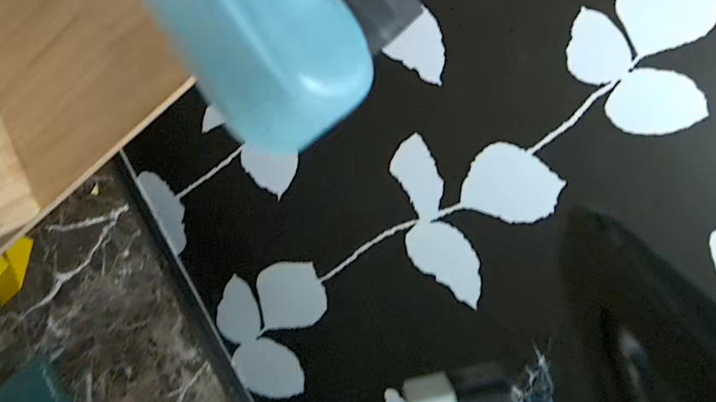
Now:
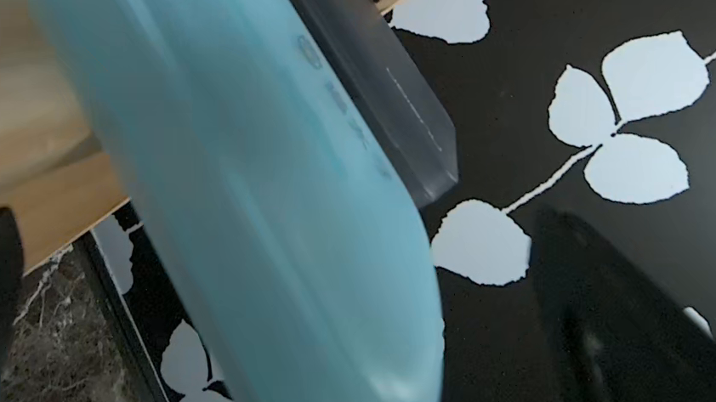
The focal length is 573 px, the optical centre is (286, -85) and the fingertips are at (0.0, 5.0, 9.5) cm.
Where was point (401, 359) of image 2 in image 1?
[323, 75]
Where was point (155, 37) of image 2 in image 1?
out of view
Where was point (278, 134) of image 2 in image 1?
out of view
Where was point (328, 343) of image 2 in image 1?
[265, 51]
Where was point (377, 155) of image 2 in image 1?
out of view
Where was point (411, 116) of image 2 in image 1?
out of view
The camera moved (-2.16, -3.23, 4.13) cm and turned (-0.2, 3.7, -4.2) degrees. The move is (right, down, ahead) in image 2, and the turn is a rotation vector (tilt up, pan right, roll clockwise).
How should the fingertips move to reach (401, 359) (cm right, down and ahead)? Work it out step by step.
Match in image 1: (323, 75)
Lens distortion: small
Without the rotation = (323, 75) rotated by (0.2, -3.7, 4.2) degrees = (274, 74)
Parallax in y = 74 - 359 = -285 px
Pixels from centre = 74 - (-85) = 159 px
Depth = (focal length * move down - pixels from centre * move ahead) / parallax = (573 * (-3.23) - 159 * 4.13) / (-285) = (-1850.79 - 656.67) / (-285) = -2507.46 / (-285) = 8.8 cm
Right of the camera ≈ 1.8 cm
Down from the camera ≈ 6.4 cm
Offset = (right, down, depth) - fingertips = (1.8, 6.4, 8.8) - (0.0, 5.0, 9.5) = (1.8, 1.4, -0.7) cm
Is that point where the fingertips would close? yes
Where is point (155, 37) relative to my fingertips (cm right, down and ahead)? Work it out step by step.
Match in image 1: out of view, so can't triangulate
Estimated depth ≈ 9.4 cm
Right of the camera = (x - centre x) * depth / focal length = (155 - 286) * 9.4 / 573 = -2.1 cm
Down from the camera = (y - centre y) * depth / focal length = (37 - (-85)) * 9.4 / 573 = 2.0 cm
Offset = (right, down, depth) - fingertips = (-2.1, 2.0, 9.4) - (0.0, 5.0, 9.5) = (-2.1, -3.0, -0.1) cm
Is that point where the fingertips would close? no
